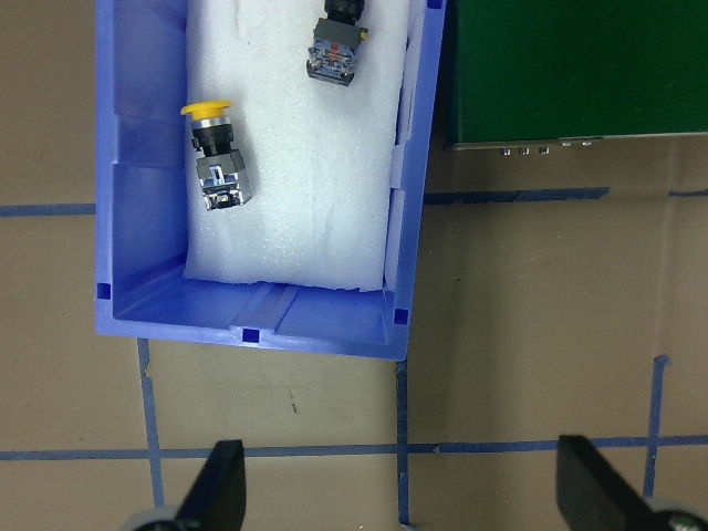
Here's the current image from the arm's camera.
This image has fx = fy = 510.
Please give distance of point (553,136) from point (599,92). (in centimeters) No need to be exact. Digits only. 4
Which is the more distant of point (4,298) and point (599,92)? point (4,298)
For this image, determine the depth of point (172,81). (in centimeters) No need to be exact. Digits only. 39
Given 20 cm, is point (553,136) nearer the camera than that? no
Is point (462,449) more in the foreground than point (326,139)? no
Need depth of point (670,321) from the camera. (in centimeters) No need to be exact. Digits only. 47
What's the distance between point (462,449) and point (172,81) in centimeters? No need to be exact. Digits only. 41
